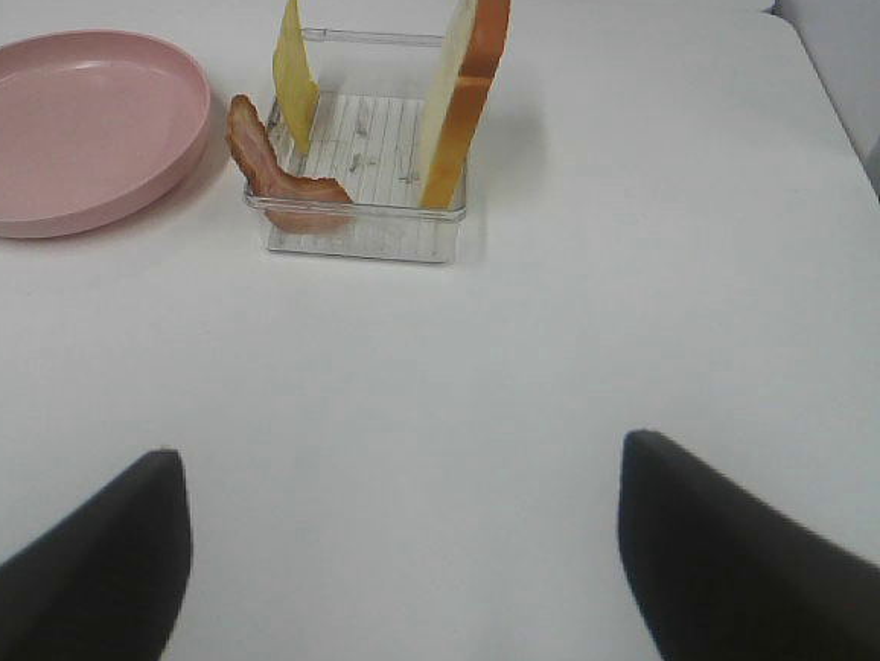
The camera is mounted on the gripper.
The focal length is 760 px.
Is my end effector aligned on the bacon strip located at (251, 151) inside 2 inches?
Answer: No
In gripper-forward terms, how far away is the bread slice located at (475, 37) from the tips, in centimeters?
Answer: 33.3 centimeters
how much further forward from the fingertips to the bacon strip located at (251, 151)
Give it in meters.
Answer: 0.344 meters
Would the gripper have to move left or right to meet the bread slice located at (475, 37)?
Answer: Right
